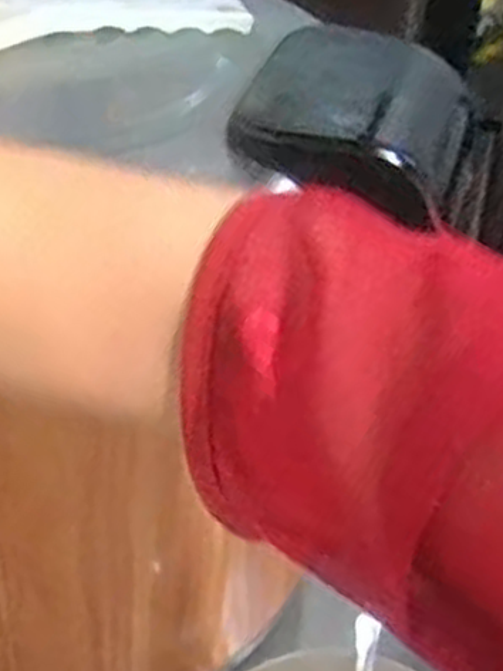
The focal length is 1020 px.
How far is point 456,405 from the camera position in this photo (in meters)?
0.232

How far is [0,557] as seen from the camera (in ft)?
1.521

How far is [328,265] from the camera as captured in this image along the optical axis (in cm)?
26.3

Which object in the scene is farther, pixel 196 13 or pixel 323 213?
pixel 196 13

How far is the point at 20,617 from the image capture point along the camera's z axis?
493 millimetres

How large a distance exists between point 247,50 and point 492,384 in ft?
1.330

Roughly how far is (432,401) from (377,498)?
0.029 meters

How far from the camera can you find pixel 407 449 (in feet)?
0.787

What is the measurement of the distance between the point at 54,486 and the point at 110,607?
106 mm

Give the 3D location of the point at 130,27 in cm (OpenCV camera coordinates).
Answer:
(-6.4, -16.1, 53.6)

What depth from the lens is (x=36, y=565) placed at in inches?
18.60

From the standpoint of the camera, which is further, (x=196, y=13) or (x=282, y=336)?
(x=196, y=13)

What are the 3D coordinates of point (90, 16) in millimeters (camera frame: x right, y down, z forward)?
(-84, -166, 531)

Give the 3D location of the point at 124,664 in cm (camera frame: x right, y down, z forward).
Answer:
(-7.0, 18.3, 55.7)

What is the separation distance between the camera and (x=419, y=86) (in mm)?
531

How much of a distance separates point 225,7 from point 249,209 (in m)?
0.309

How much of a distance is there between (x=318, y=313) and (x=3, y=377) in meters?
0.096

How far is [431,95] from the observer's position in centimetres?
53.4

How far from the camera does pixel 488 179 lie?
58.2 centimetres

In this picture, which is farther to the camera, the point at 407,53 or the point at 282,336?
the point at 407,53
